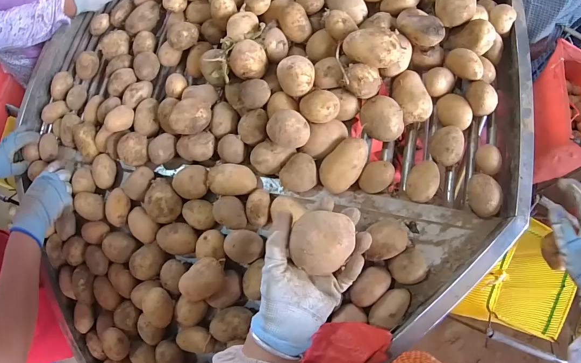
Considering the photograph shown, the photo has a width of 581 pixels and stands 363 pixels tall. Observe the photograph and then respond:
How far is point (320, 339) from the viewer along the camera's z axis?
1.182ft

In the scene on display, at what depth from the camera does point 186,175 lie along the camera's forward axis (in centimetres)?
46.5

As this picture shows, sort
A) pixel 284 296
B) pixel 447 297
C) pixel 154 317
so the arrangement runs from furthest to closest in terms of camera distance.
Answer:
pixel 154 317, pixel 447 297, pixel 284 296

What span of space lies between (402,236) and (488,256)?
0.126m

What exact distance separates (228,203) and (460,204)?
1.113ft

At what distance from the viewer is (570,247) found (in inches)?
10.36

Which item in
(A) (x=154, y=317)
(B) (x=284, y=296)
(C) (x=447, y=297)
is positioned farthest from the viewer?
(A) (x=154, y=317)

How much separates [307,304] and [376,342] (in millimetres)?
116

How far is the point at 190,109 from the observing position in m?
0.465

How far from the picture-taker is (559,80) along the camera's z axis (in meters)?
0.564

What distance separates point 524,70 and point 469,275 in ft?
1.120

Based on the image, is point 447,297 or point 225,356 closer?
point 225,356

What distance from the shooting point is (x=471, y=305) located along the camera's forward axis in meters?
0.610

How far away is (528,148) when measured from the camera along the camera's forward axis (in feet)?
1.283

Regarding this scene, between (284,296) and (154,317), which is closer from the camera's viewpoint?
(284,296)

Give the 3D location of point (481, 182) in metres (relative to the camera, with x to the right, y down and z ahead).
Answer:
(0.267, -0.001, 0.409)

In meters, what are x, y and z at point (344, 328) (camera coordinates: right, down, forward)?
(0.062, 0.176, 0.365)

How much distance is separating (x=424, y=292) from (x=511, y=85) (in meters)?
0.367

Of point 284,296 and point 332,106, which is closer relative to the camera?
point 284,296

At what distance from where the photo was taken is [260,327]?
306 mm

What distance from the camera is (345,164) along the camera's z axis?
0.433 m

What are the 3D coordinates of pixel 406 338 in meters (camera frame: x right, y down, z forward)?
(0.145, 0.202, 0.372)

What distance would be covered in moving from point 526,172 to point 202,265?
470 mm
